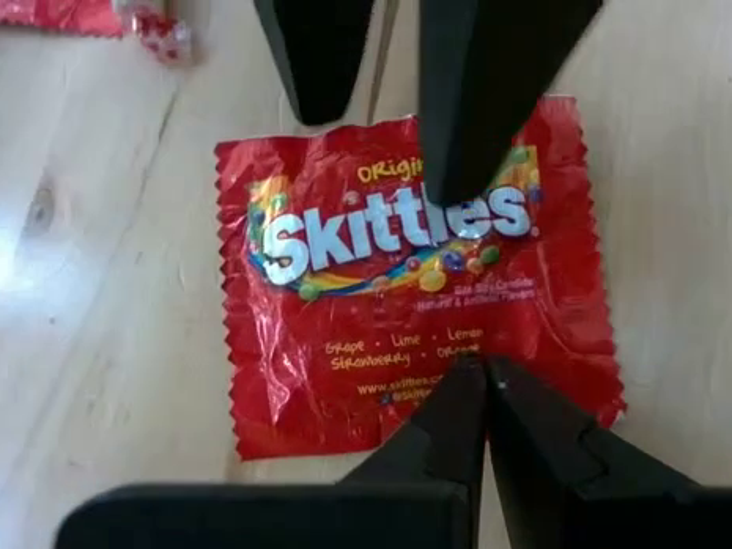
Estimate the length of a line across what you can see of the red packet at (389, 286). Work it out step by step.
Physical size ≈ 7.5 cm
Edge pixels: (225, 308), (601, 258)
Size in the image = √((601 − 225)² + (308 − 258)²) = 379 px
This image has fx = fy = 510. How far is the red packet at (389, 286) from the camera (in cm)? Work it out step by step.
Distance from the camera = focal length × physical size / size in the image = 510 × 7.5 / 379 = 10.1 cm
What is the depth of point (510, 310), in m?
0.097
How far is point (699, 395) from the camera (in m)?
0.091
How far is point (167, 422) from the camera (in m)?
0.102
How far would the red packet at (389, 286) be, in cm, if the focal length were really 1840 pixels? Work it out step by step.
Distance from the camera = focal length × physical size / size in the image = 1840 × 7.5 / 379 = 36.4 cm
